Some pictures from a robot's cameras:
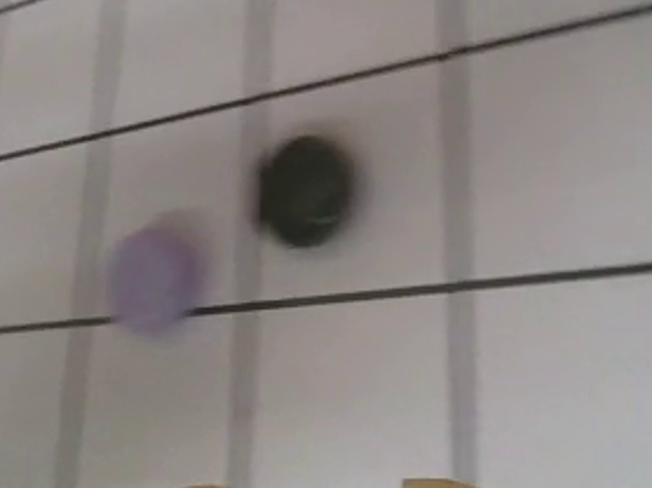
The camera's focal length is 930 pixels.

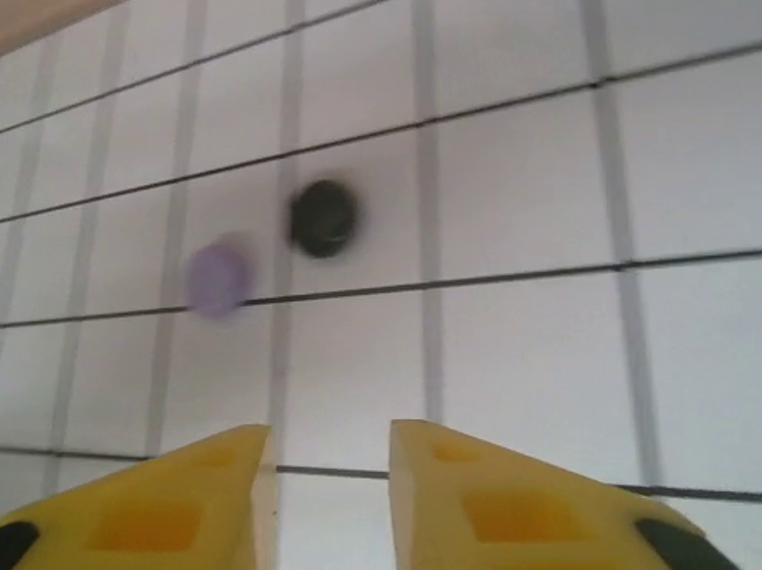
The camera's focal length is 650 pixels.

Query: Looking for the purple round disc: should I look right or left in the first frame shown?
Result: left
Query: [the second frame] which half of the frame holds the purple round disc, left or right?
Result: left
